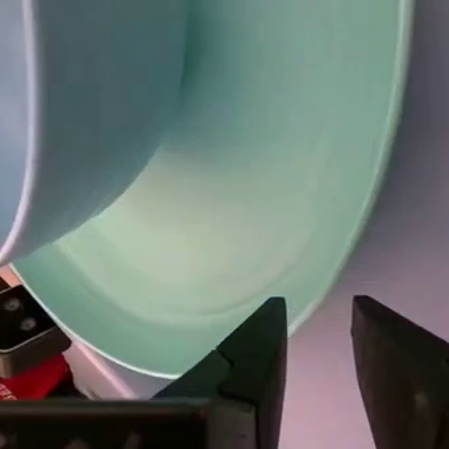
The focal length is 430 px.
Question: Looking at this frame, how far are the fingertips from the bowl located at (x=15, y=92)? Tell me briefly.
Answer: Looks like 14.7 centimetres.

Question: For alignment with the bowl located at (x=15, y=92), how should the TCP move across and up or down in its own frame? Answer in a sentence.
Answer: Go 11.3 centimetres to the left and 5.2 centimetres up.

